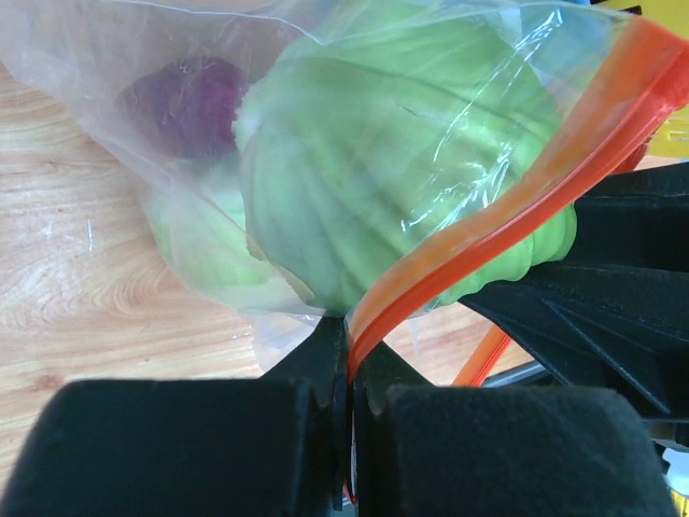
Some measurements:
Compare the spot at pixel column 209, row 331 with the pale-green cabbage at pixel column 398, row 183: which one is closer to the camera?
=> Looks like the pale-green cabbage at pixel column 398, row 183.
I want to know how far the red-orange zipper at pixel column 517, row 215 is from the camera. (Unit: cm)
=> The red-orange zipper at pixel column 517, row 215 sits about 9.6 cm away.
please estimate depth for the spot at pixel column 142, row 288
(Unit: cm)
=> Its depth is about 29.9 cm.
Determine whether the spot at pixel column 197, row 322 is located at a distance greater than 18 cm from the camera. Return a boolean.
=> true
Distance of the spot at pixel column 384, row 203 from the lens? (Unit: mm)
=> About 99 mm from the camera.
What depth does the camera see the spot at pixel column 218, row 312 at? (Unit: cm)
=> 32.7 cm.
